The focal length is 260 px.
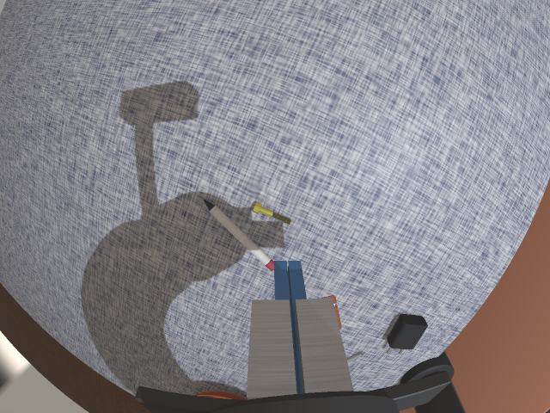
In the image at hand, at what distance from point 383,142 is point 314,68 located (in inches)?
3.70

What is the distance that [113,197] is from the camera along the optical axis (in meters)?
0.269

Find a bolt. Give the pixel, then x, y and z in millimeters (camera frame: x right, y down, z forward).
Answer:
(270, 213), at (-5, 7, 244)

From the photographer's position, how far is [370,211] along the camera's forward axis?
0.239 meters

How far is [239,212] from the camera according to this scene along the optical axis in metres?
0.255

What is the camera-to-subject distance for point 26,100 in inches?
9.80

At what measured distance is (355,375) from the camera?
30.4 cm

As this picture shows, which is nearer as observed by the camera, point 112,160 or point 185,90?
point 185,90

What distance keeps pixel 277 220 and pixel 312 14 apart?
20.9 cm

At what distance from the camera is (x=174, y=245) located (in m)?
0.275

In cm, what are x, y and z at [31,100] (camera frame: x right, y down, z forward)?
(-38.7, -16.9, 24.8)

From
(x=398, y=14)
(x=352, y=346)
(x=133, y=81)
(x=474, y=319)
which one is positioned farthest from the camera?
(x=474, y=319)

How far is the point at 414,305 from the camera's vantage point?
26.3cm

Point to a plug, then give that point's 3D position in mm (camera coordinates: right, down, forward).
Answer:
(406, 332), at (155, 148, 248)

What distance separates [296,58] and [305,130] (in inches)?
2.76

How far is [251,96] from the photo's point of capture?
0.733 ft

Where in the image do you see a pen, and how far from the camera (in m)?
(240, 236), 0.252 m

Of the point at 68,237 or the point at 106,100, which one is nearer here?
the point at 106,100

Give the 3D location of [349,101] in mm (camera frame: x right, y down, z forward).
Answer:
(68, -96, 215)

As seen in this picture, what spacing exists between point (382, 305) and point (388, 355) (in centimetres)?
9.7
